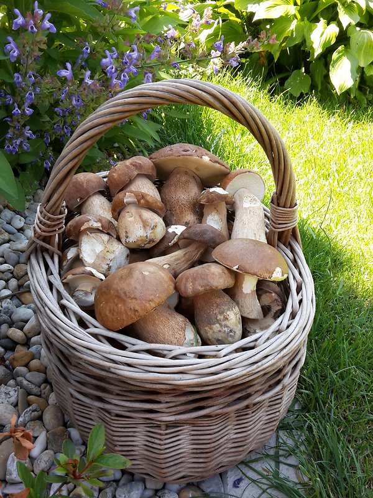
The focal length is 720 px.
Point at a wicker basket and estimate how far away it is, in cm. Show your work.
Position in the image: (165, 378)
Edge pixels: (155, 83), (183, 481)
Span in the image = √((183 - 155)² + (481 - 83)²) = 399 px
Actual span ≈ 52.0 cm
Distance = focal length × actual span / span in the image = 720 × 52.0 / 399 = 93.8 cm
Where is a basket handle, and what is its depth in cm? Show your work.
Position in the image: (151, 99)
Edge pixels: (56, 161), (282, 140)
Span in the image = √((282 - 56)² + (161 - 140)²) = 227 px
Actual span ≈ 29.9 cm
Distance = focal length × actual span / span in the image = 720 × 29.9 / 227 = 94.8 cm
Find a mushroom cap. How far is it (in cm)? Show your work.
Position in the image: (132, 294)
Edge pixels: (96, 315), (168, 272)
Span in the image = √((168 - 96)² + (315 - 272)²) = 84 px
Actual span ≈ 11.0 cm
Distance = focal length × actual span / span in the image = 720 × 11.0 / 84 = 94.3 cm
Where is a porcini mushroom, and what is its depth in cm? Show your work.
Position in the image: (212, 302)
Edge pixels: (198, 266), (228, 343)
Span in the image = √((228 - 198)² + (343 - 266)²) = 83 px
Actual span ≈ 11.5 cm
Distance = focal length × actual span / span in the image = 720 × 11.5 / 83 = 99.8 cm
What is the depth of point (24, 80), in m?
1.25
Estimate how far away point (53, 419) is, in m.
1.06
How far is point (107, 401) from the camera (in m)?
0.93
